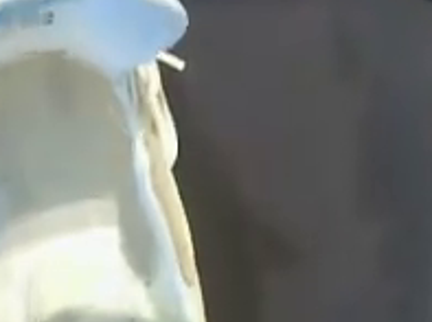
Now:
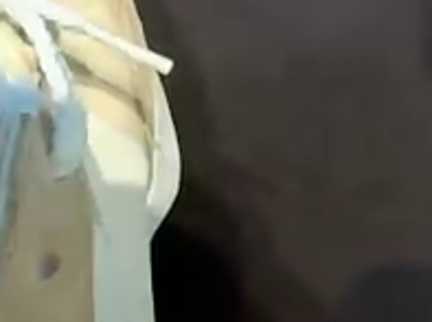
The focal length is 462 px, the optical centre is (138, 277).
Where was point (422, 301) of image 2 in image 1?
[351, 229]
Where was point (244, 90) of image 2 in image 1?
[215, 95]
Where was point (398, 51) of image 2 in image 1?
[319, 65]
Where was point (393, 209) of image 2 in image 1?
[322, 168]
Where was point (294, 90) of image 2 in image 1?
[248, 94]
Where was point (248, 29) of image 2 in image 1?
[216, 55]
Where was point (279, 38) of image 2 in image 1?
[236, 61]
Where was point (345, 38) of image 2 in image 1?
[281, 58]
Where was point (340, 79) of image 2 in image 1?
[279, 86]
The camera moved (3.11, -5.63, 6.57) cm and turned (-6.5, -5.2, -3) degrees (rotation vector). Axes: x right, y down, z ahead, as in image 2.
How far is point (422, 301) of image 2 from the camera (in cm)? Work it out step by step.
Match in image 1: (351, 229)
Lens distortion: too large to triangulate
Estimated depth ≈ 15.9 cm
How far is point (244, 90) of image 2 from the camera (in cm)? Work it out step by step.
Match in image 1: (215, 95)
Lens distortion: too large to triangulate
Estimated depth ≈ 15.9 cm
